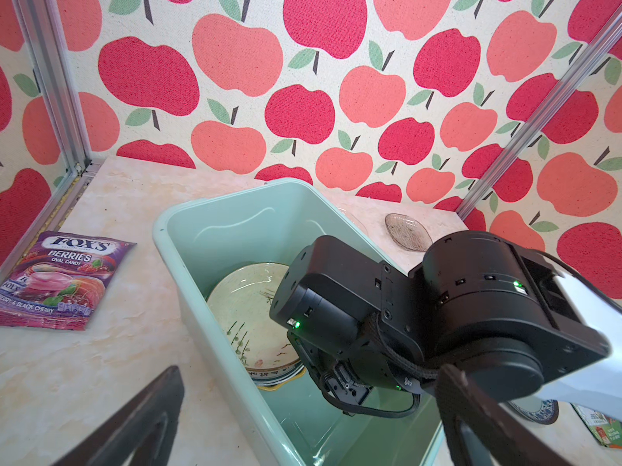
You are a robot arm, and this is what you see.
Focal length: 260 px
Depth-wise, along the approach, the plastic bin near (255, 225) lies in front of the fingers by 33.5 cm.
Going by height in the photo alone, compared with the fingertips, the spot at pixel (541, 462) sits lower.
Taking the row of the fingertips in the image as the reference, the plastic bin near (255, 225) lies above it.
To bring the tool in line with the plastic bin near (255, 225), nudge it left.
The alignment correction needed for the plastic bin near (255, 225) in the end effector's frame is 8.8 cm left and 10.6 cm down.
